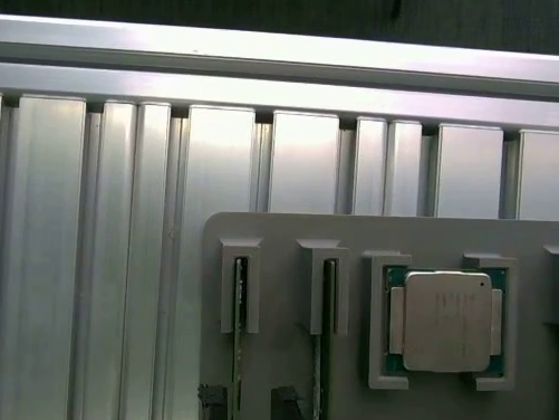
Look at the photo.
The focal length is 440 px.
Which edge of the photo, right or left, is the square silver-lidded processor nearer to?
Right.
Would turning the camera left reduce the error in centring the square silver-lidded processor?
No.
